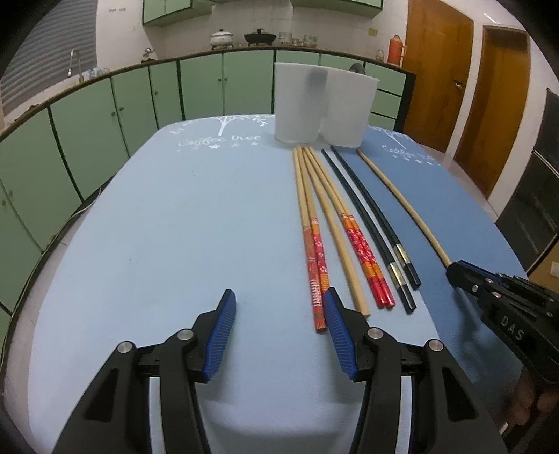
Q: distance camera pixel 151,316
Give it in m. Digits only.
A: 0.114
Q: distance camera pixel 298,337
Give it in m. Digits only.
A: 0.114
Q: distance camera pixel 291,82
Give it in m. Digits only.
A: 0.228
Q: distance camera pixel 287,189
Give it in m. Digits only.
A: 0.212
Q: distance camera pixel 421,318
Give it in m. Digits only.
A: 0.120
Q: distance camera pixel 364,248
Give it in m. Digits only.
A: 0.158
